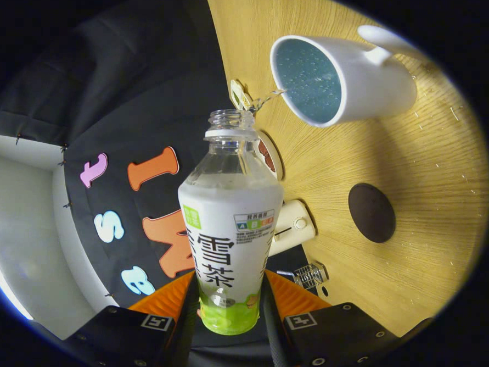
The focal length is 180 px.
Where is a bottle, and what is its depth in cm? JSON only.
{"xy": [230, 222], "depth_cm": 8.2}
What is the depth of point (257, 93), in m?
0.417
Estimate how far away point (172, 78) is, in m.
0.823
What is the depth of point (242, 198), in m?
0.078
